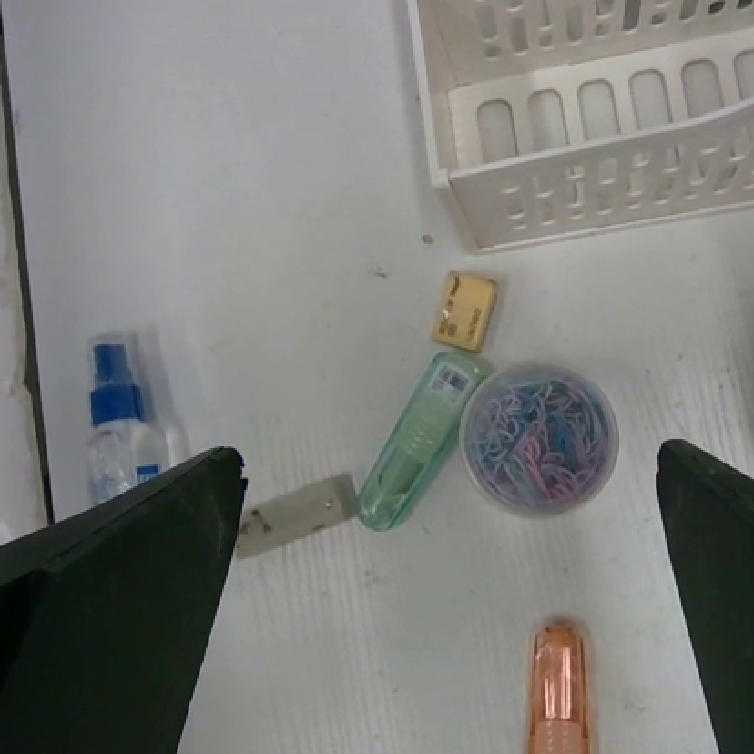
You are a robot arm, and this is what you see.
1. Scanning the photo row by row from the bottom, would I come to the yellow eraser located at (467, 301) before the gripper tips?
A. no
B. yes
A
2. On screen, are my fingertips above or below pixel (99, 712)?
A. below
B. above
B
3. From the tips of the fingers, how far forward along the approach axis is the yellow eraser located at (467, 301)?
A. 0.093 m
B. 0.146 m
B
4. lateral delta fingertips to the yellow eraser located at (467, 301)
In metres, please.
0.003 m to the right
